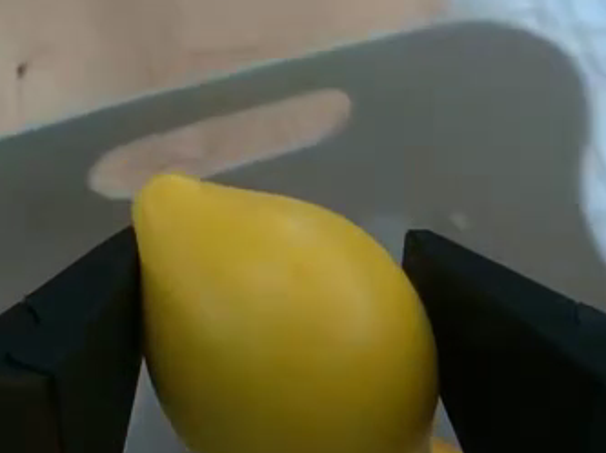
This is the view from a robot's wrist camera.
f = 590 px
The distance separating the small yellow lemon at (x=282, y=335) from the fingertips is 0.034 metres.
